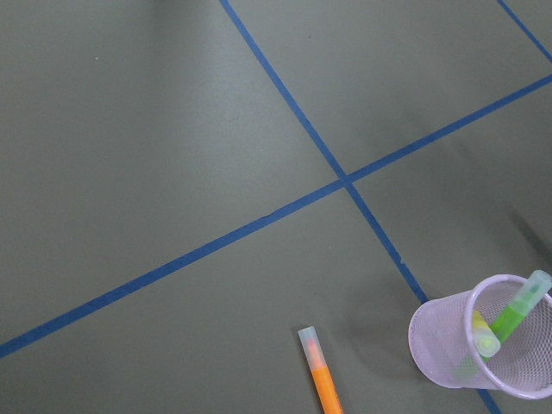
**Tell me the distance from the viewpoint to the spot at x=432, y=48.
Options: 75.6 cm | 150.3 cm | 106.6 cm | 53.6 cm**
53.6 cm

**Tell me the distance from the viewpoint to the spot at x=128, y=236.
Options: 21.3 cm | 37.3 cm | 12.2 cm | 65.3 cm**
37.3 cm

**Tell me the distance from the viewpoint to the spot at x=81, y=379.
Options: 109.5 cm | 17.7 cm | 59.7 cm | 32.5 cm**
32.5 cm

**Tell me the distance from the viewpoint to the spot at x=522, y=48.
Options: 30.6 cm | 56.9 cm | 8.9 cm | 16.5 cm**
56.9 cm

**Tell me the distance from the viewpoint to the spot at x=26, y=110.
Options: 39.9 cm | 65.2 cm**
39.9 cm

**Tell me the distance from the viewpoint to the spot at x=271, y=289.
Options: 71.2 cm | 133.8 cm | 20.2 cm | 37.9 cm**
37.9 cm

